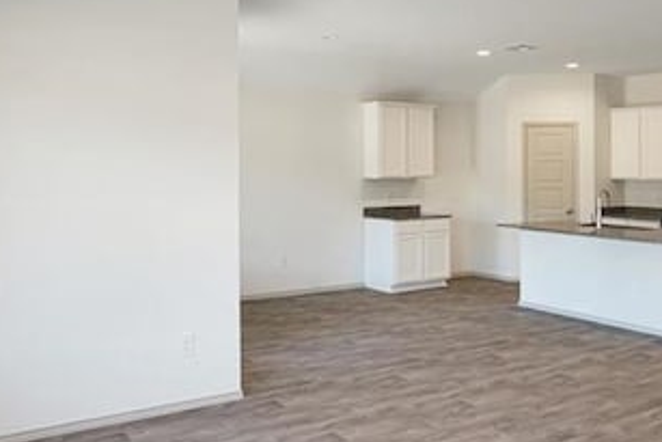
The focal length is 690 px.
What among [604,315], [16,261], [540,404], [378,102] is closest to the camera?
[16,261]

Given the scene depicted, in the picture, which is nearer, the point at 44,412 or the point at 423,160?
the point at 44,412

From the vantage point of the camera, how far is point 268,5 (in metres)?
4.94

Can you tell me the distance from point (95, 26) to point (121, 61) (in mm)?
227

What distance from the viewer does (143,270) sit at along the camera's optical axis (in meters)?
3.95

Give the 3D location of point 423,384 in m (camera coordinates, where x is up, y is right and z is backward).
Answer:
(-1.08, 0.61, -4.63)

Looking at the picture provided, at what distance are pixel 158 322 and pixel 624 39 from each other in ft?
15.8

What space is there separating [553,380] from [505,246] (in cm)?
430

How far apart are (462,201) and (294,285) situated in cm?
269

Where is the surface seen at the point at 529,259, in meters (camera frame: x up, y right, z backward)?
(-0.38, 1.99, -6.95)

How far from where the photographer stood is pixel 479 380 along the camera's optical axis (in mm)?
4705

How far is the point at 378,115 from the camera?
26.7 ft

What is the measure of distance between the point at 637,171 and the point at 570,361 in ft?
12.6

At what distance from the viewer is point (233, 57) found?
4.19 meters

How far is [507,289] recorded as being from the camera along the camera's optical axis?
26.9 feet

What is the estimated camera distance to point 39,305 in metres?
3.66

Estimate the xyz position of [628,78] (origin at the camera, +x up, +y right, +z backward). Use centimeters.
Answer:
(176, 365, -842)

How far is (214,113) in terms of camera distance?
13.6 ft

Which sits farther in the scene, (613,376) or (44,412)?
(613,376)

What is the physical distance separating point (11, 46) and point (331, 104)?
492 cm

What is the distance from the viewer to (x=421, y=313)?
6.91 metres

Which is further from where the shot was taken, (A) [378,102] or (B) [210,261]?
(A) [378,102]

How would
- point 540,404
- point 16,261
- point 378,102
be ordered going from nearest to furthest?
point 16,261 < point 540,404 < point 378,102
